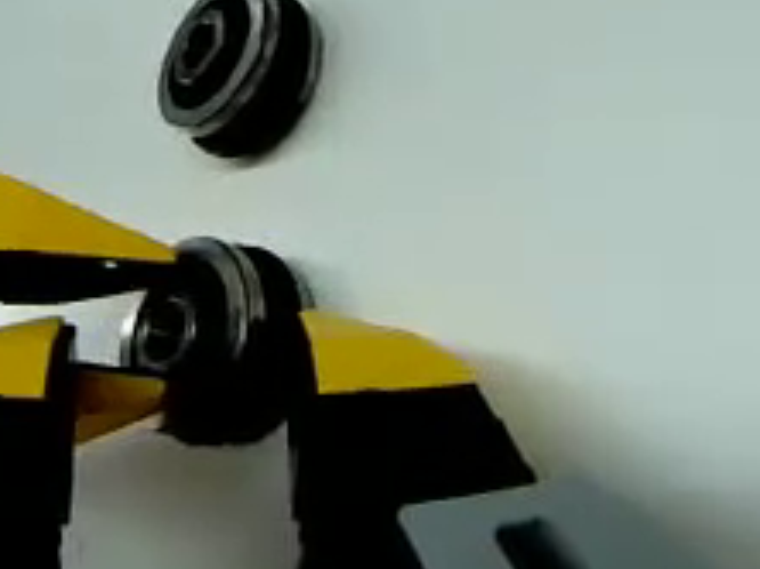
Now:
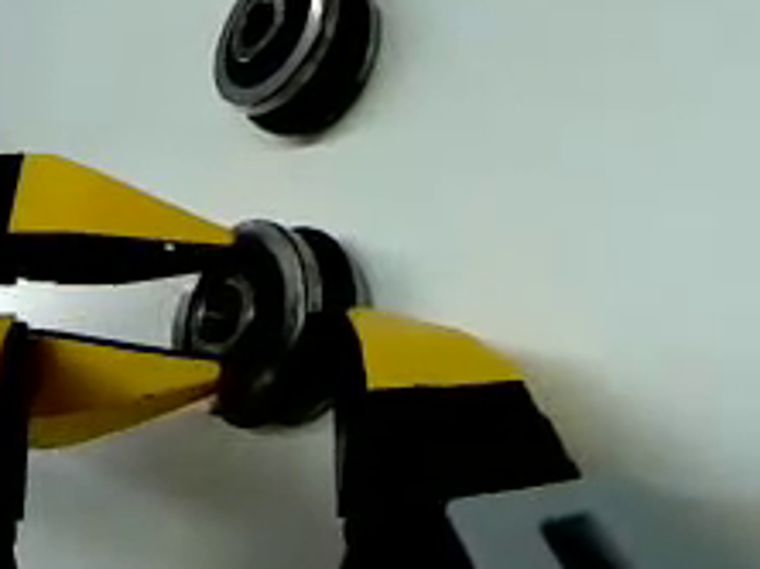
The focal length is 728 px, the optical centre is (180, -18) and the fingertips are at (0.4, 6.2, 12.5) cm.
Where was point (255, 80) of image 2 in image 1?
[196, 102]
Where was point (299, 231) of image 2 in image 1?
[242, 248]
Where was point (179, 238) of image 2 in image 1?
[121, 255]
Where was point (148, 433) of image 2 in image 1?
[98, 451]
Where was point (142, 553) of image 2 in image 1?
out of view
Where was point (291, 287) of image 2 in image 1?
[233, 302]
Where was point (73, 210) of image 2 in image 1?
[15, 228]
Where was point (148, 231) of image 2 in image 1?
[90, 248]
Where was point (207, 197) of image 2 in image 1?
[148, 215]
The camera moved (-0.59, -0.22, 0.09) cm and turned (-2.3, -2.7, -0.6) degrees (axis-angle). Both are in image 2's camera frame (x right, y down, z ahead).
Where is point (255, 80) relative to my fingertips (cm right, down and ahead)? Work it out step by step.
In image 1: (196, 102)
Lens distortion: small
Without the rotation = (196, 102) rotated by (2.3, 2.7, 0.6) degrees = (229, 73)
Disparity in x = 229 − 255 = -26 px
Pixels from centre = 229 − 180 = 49 px
Depth = (focal length × move right − pixels from centre × move ahead) / disparity = (728 × (-0.59) − 49 × 0.09) / (-26) = (-429.52 − 4.41) / (-26) = -433.93 / (-26) = 16.7 cm
Right of the camera = (x − centre x) × depth / focal length = (255 − 180) × 16.7 / 728 = 1.7 cm
Down from the camera = (y − centre y) × depth / focal length = (80 − (-18)) × 16.7 / 728 = 2.2 cm
Offset = (right, down, depth) − fingertips = (1.7, 2.2, 16.7) − (0.4, 6.2, 12.5) = (1.3, -4.0, 4.2) cm
Between the fingers? no
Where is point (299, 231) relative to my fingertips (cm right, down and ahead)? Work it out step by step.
In image 1: (242, 248)
Lens distortion: too large to triangulate
Depth ≈ 13.6 cm
Right of the camera ≈ 2.3 cm
Down from the camera ≈ 4.9 cm
Offset = (right, down, depth) − fingertips = (2.3, 4.9, 13.6) − (0.4, 6.2, 12.5) = (1.9, -1.3, 1.1) cm
Between the fingers? maybe
